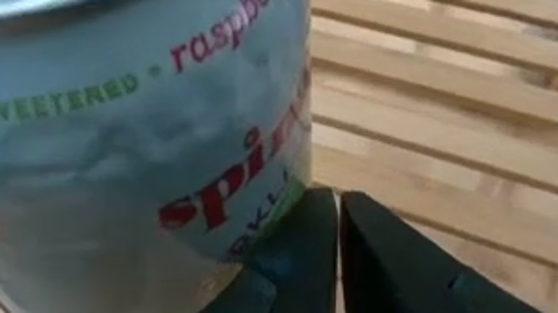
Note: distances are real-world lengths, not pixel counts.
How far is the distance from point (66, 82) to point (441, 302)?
5.0cm

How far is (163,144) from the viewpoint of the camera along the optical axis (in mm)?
80

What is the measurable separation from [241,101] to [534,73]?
17.5 cm

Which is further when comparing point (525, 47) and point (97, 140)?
point (525, 47)

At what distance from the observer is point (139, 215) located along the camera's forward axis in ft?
0.28

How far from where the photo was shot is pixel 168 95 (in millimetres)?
77

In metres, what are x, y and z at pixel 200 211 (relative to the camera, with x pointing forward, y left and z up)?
(0.091, 0.012, -0.008)

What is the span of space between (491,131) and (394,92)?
3.7 centimetres

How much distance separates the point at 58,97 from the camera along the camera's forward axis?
0.07m

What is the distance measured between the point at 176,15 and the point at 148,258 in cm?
4.0

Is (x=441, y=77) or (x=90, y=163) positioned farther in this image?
(x=441, y=77)

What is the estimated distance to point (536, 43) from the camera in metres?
0.23

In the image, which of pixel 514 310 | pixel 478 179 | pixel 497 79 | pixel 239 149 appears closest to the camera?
pixel 514 310

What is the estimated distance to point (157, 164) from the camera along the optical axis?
0.266 feet

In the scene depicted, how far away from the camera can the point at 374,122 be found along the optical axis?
20.4 cm

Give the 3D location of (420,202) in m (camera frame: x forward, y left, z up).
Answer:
(0.184, -0.043, -0.014)

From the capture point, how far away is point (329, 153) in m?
0.20

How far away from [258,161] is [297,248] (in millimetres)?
18

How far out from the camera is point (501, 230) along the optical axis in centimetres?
17.7

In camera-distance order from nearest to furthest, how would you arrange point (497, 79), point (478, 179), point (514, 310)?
point (514, 310) < point (478, 179) < point (497, 79)

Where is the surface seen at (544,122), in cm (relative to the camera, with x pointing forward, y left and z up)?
(20.4, -9.0, 1.2)

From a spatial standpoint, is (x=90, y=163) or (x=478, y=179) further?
(x=478, y=179)
